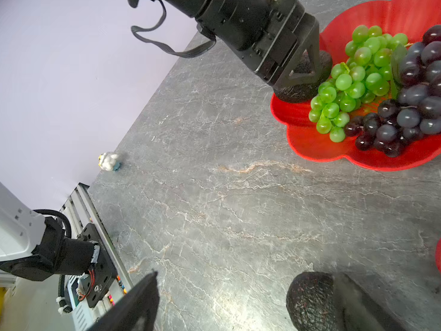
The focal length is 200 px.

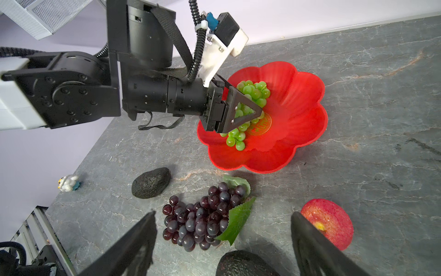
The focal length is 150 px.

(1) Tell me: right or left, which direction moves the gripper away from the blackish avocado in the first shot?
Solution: Left.
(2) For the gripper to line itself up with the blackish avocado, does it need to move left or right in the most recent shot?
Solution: Left.
